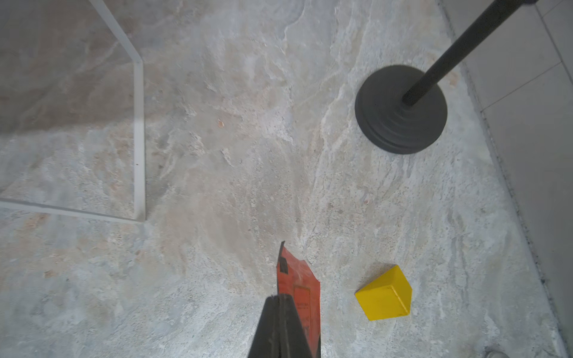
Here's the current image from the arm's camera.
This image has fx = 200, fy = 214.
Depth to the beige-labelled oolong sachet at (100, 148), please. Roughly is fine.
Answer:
not found
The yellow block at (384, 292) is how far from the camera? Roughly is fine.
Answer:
~20 cm
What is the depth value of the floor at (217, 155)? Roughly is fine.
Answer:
~25 cm
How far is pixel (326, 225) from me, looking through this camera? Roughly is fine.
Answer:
~23 cm
